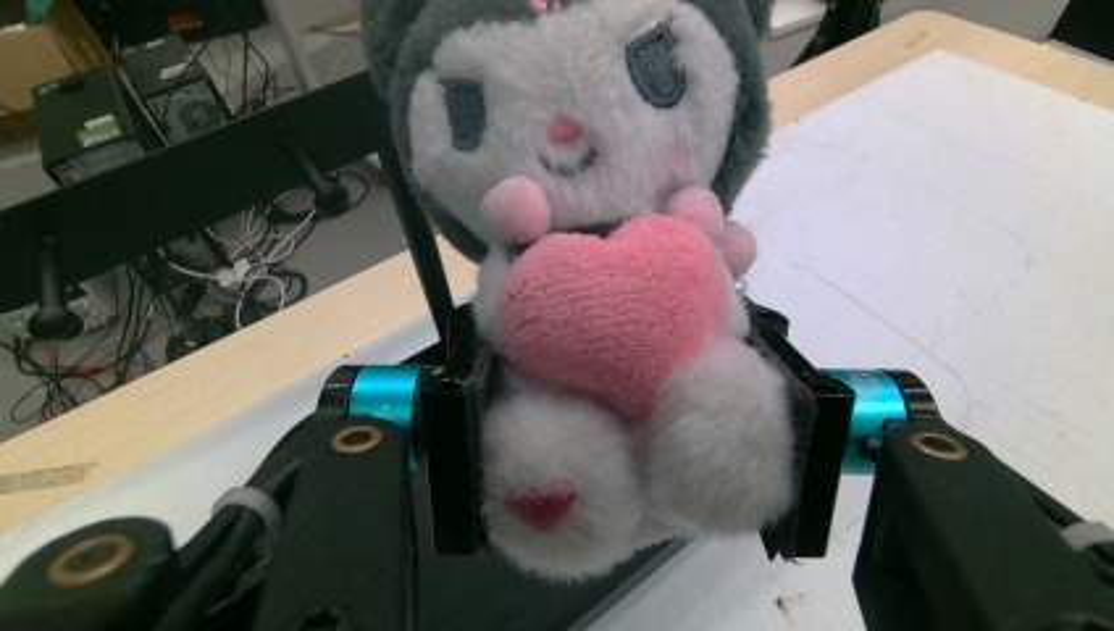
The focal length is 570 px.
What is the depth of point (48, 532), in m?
0.288
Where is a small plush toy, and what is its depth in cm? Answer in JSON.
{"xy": [581, 109], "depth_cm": 8.1}
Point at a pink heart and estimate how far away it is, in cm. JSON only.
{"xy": [613, 303], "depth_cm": 7.3}
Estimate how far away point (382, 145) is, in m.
0.185
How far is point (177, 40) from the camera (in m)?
1.433
